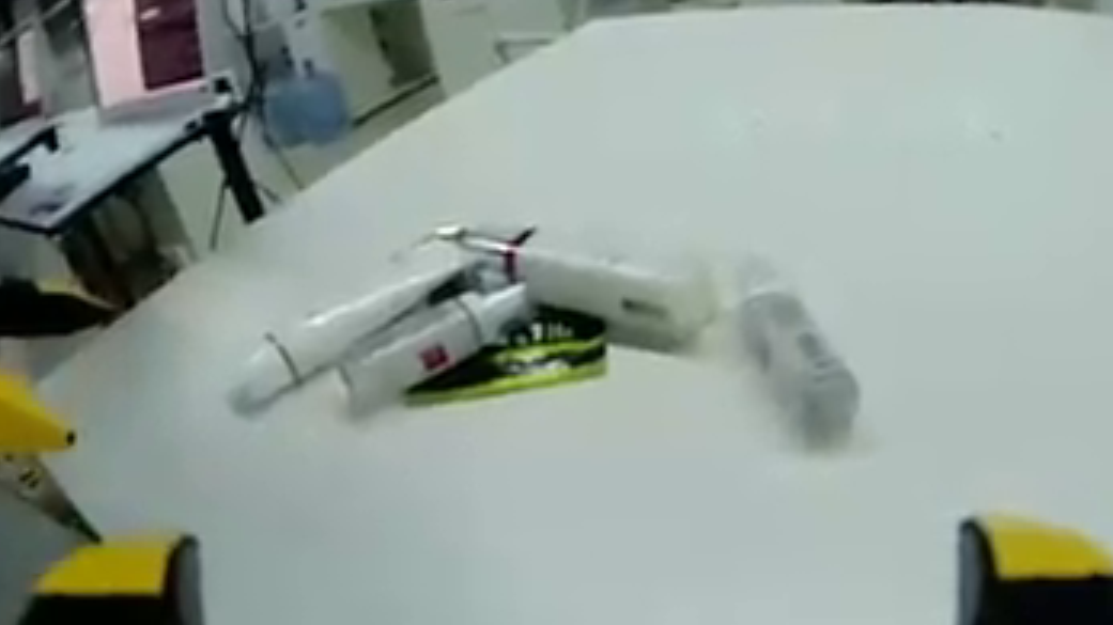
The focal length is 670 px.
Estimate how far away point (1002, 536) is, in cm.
8.0
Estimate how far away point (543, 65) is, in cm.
101.3
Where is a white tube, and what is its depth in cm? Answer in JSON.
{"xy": [331, 334], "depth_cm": 41.2}
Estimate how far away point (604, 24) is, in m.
1.219
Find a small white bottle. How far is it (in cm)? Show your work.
Position in the image: (460, 328)
Edges: (347, 389), (525, 292)
Size in pixels = sqrt((525 - 347)**2 + (389 - 292)**2) = 203 px
Physical size ~ 12.0 cm
Depth = focal length * physical size / size in pixels = 670 * 12.0 / 203 = 39.6 cm
